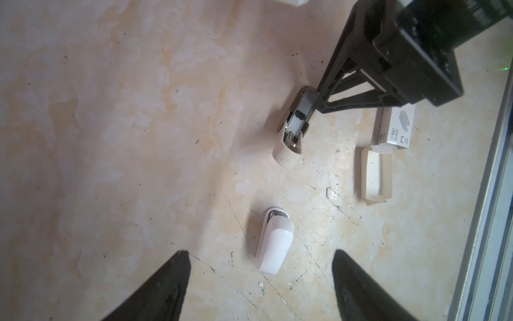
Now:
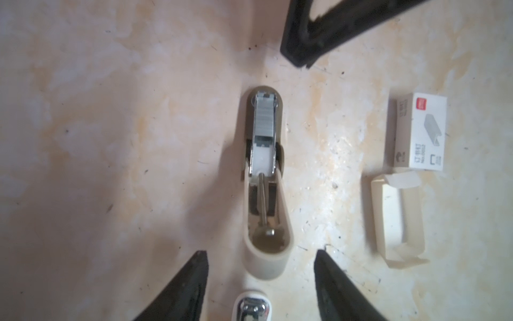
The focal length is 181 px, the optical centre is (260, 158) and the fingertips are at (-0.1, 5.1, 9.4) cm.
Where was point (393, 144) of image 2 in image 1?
[379, 129]
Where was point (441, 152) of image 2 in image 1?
[409, 136]
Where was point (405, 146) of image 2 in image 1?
[385, 129]
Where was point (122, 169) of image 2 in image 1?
[207, 119]
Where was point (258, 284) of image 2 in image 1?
[282, 205]
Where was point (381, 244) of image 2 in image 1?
[364, 191]
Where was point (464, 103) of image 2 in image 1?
[431, 110]
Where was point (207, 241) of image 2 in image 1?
[253, 172]
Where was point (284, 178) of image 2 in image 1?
[305, 139]
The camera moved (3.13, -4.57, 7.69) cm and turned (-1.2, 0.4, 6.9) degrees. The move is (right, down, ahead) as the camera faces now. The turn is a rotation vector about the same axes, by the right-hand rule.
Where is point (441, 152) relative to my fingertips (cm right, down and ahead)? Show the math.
Match in image 1: (409, 136)
Lens distortion: small
Without the rotation = (409, 136) rotated by (1.2, -0.4, -6.9) degrees = (404, 115)
Disparity in x = 404 - 441 = -37 px
Pixels from centre = 404 - 260 = 144 px
Depth = (focal length * move right - pixels from centre * move ahead) / disparity = (181 * 3.13 - 144 * 7.69) / (-37) = (566.53 - 1107.36) / (-37) = -540.83 / (-37) = 14.6 cm
Right of the camera = (x - centre x) * depth / focal length = (441 - 260) * 14.6 / 181 = 14.6 cm
Down from the camera = (y - centre y) * depth / focal length = (152 - 158) * 14.6 / 181 = -0.5 cm
Offset = (right, down, depth) - fingertips = (14.6, -0.5, 14.6) - (-0.1, 5.1, 9.4) = (14.7, -5.6, 5.2) cm
Would closing now pinch that exact spot? no
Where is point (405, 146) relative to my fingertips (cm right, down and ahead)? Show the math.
Match in image 1: (385, 129)
Lens distortion: small, but non-square pixels can throw off triangulation
Depth ≈ 14.2 cm
Right of the camera = (x - centre x) * depth / focal length = (405 - 260) * 14.2 / 181 = 11.4 cm
Down from the camera = (y - centre y) * depth / focal length = (146 - 158) * 14.2 / 181 = -0.9 cm
Offset = (right, down, depth) - fingertips = (11.4, -0.9, 14.2) - (-0.1, 5.1, 9.4) = (11.5, -6.0, 4.8) cm
Would closing now pinch that exact spot? no
